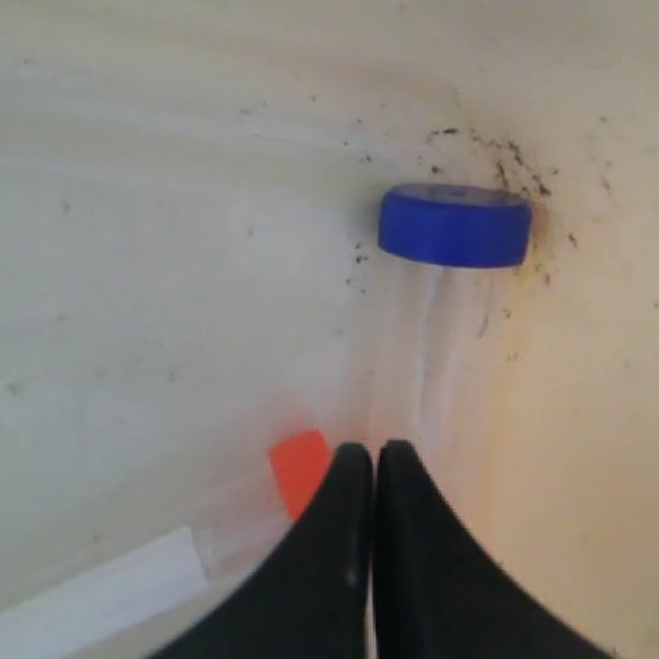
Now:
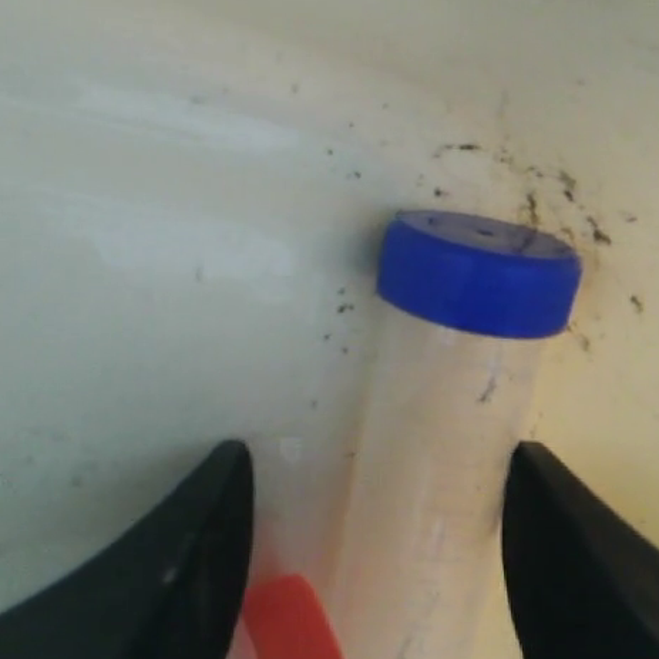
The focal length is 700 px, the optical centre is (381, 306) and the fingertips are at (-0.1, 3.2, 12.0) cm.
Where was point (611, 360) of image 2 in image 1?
[562, 289]
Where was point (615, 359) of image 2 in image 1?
[565, 287]
